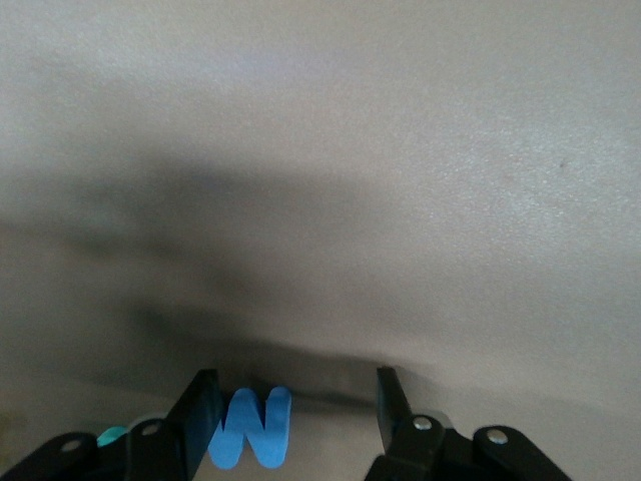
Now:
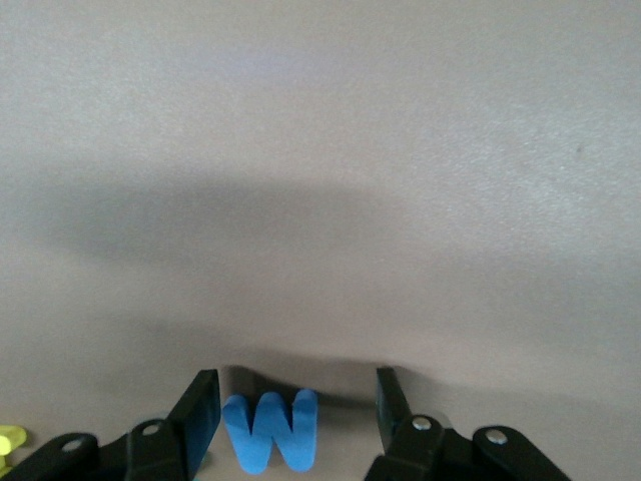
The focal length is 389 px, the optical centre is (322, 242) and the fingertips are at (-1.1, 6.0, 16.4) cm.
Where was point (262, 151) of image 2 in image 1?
[248, 147]
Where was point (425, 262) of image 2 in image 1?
[404, 267]
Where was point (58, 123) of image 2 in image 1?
[41, 105]
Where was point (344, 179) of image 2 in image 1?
[328, 180]
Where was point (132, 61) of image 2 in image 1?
[121, 47]
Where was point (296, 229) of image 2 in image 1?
[279, 228]
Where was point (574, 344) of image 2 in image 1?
[546, 356]
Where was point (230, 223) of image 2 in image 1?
[214, 217]
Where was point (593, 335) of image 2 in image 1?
[564, 348]
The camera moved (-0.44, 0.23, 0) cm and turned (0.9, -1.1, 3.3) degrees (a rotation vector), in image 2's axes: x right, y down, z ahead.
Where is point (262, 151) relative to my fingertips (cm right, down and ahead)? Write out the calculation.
Same point in image 1: (248, 147)
Lens distortion: small
Corrected for the turn = (248, 147) rotated by (-0.9, 1.1, -3.3) degrees = (251, 158)
Disparity in x = 251 - 262 = -11 px
Pixels from centre = 251 - 322 = -71 px
Depth = (focal length * move right - pixels from centre * move ahead) / disparity = (389 * (-0.44) - (-71) * 0) / (-11) = (-171.16 - 0) / (-11) = -171.16 / (-11) = 15.6 cm
Right of the camera = (x - centre x) * depth / focal length = (262 - 322) * 15.6 / 389 = -2.4 cm
Down from the camera = (y - centre y) * depth / focal length = (151 - 242) * 15.6 / 389 = -3.6 cm
Offset = (right, down, depth) - fingertips = (-2.4, -3.6, 15.6) - (-1.1, 6.0, 16.4) = (-1.3, -9.6, -0.8) cm
Between the fingers? no
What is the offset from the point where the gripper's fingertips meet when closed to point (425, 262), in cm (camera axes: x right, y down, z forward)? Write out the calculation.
Same point in image 1: (404, 267)
Lens distortion: small
Corrected for the turn = (404, 267) rotated by (-0.9, 1.1, -3.3) degrees = (413, 268)
Disparity in x = 413 - 425 = -12 px
Pixels from centre = 413 - 322 = 91 px
Depth = (focal length * move right - pixels from centre * move ahead) / disparity = (389 * (-0.44) - 91 * 0) / (-12) = (-171.16 - 0) / (-12) = -171.16 / (-12) = 14.3 cm
Right of the camera = (x - centre x) * depth / focal length = (425 - 322) * 14.3 / 389 = 3.8 cm
Down from the camera = (y - centre y) * depth / focal length = (262 - 242) * 14.3 / 389 = 0.7 cm
Offset = (right, down, depth) - fingertips = (3.8, 0.7, 14.3) - (-1.1, 6.0, 16.4) = (4.9, -5.3, -2.1) cm
Between the fingers? no
